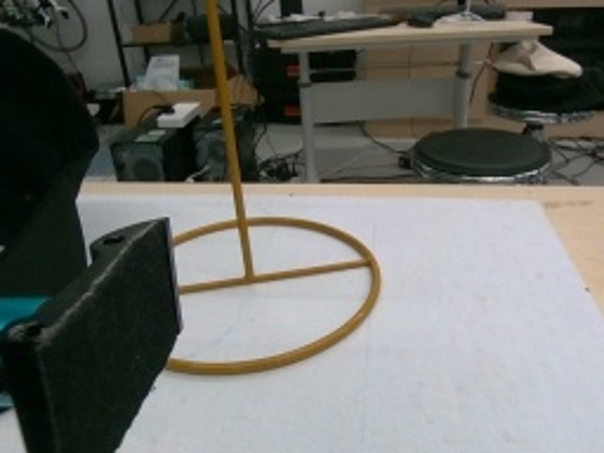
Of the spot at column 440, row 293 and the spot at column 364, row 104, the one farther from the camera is the spot at column 364, row 104.
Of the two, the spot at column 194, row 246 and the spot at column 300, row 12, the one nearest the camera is the spot at column 194, row 246.
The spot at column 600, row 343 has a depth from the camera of 24.0 centimeters.
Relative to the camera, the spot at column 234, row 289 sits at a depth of 30.9 centimeters.
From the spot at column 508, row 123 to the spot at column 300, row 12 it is 119.5 centimeters.
